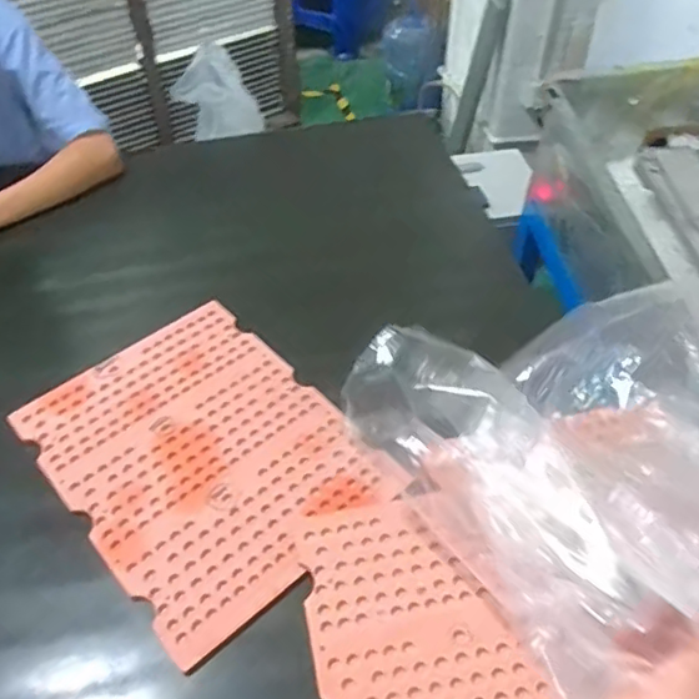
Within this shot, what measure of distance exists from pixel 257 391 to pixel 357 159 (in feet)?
1.472

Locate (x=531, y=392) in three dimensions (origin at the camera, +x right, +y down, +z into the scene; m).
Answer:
(0.170, 0.040, 0.659)

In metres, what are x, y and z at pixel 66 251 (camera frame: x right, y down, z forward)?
(-0.420, -0.146, 1.018)

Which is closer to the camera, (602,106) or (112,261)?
(112,261)

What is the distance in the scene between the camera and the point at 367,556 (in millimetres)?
670

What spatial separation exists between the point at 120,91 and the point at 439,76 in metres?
1.044

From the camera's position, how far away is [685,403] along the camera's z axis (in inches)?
29.75

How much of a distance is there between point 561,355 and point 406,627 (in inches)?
11.10

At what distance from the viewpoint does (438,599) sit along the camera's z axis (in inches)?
25.34

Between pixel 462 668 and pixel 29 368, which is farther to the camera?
pixel 29 368

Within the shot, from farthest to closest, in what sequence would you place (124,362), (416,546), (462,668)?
1. (124,362)
2. (416,546)
3. (462,668)

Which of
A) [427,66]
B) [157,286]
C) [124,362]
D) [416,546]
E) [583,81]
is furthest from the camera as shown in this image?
[427,66]

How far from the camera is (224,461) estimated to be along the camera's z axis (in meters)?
0.751

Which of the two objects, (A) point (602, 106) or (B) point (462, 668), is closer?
(B) point (462, 668)

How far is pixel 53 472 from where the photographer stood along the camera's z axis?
2.429 ft

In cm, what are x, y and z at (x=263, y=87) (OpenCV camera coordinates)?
(-29.9, -91.1, 238.0)

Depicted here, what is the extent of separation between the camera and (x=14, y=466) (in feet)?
2.461

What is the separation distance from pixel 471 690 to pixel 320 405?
0.331 m

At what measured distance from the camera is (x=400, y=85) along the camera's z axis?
2552mm

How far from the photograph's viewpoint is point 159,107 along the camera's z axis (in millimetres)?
2185

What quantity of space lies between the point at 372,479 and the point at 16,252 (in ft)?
2.160

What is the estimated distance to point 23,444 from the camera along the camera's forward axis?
76.6cm

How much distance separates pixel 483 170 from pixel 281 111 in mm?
1244
